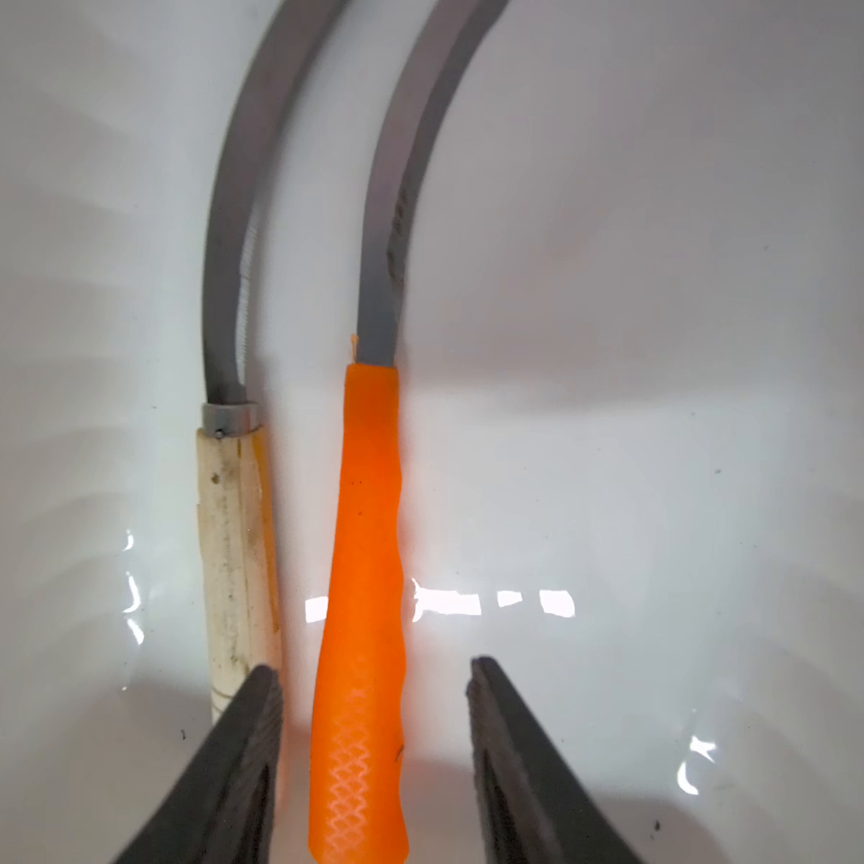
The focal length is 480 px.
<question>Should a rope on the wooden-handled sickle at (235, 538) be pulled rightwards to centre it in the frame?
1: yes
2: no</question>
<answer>1: yes</answer>
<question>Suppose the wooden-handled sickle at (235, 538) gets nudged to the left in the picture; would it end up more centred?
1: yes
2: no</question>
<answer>2: no</answer>
